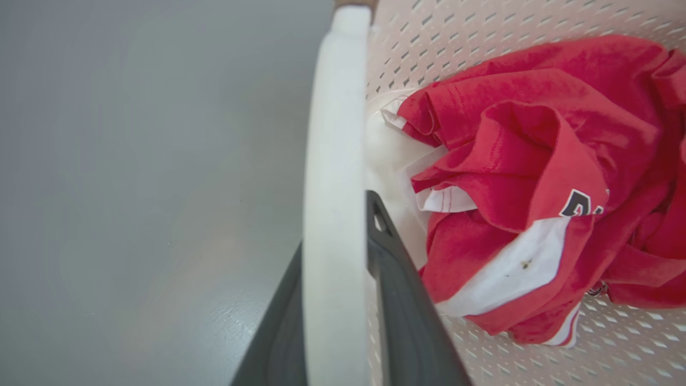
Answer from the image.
est. distance the surface at [97, 141] to the surface at [231, 277]: 13 cm
real distance the surface at [587, 86] to the surface at [517, 338]: 15 cm
camera depth of the surface at [133, 210]: 18 cm
the surface at [231, 277] z-depth: 20 cm
depth at the surface at [394, 157]: 17 cm
straight-line distance the surface at [133, 210] to the surface at [394, 157]: 18 cm
further back: the surface at [587, 86] or the surface at [181, 84]: The surface at [181, 84]
